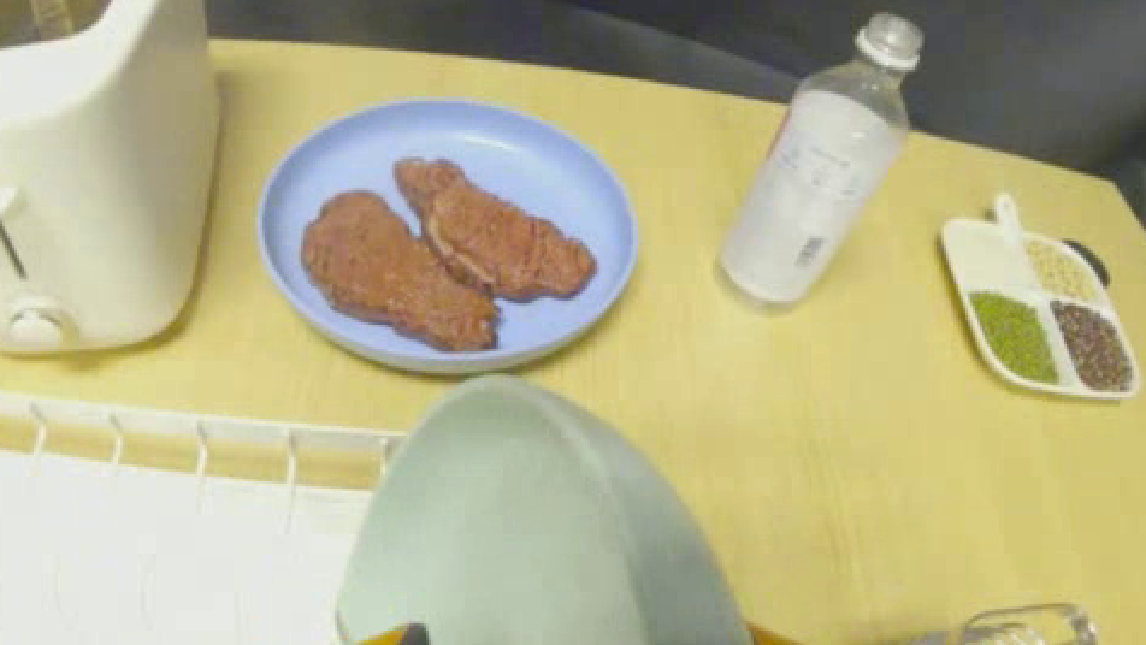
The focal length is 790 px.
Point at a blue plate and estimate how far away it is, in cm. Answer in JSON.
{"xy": [489, 138], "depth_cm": 50.1}
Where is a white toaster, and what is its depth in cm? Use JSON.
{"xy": [39, 143], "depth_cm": 23.6}
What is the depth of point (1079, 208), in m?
0.672
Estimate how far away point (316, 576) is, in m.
0.290
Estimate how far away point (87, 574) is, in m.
0.264
